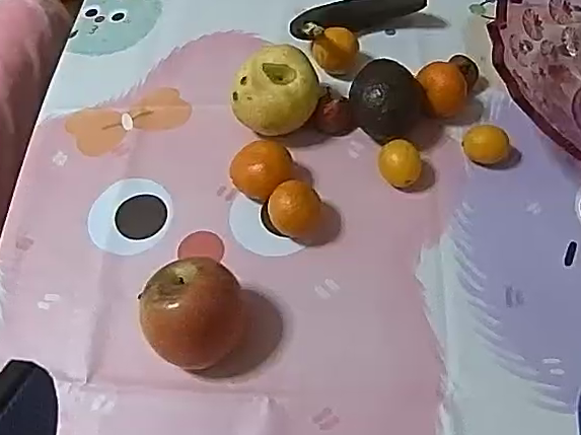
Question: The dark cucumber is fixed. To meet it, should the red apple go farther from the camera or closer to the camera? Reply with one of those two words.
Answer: farther

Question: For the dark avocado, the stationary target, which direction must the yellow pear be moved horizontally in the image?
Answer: right

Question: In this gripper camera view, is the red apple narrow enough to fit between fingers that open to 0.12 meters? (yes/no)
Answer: Yes.

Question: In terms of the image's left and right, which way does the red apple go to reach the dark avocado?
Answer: right

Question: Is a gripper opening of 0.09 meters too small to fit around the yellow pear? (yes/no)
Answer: No.

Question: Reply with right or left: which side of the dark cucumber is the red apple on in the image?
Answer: left

